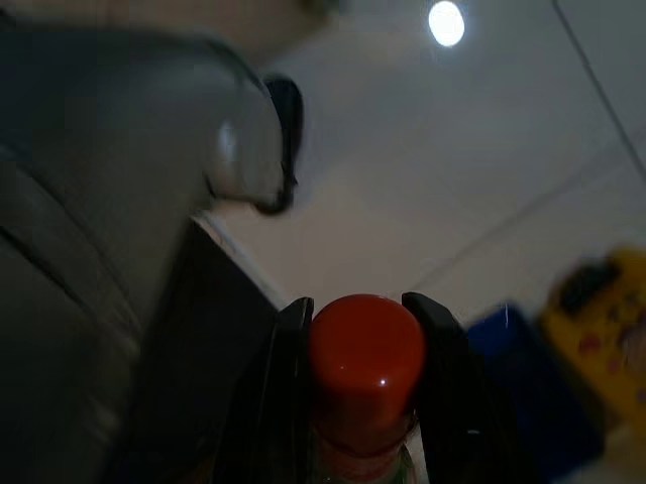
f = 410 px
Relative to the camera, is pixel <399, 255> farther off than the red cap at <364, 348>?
yep
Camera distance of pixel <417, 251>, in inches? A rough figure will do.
approximately 26 in
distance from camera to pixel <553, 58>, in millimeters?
approximately 566 mm
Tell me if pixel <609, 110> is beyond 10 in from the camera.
yep
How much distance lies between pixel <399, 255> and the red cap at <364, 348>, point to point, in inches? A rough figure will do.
approximately 23 in
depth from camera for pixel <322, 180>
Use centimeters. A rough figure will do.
approximately 62 cm
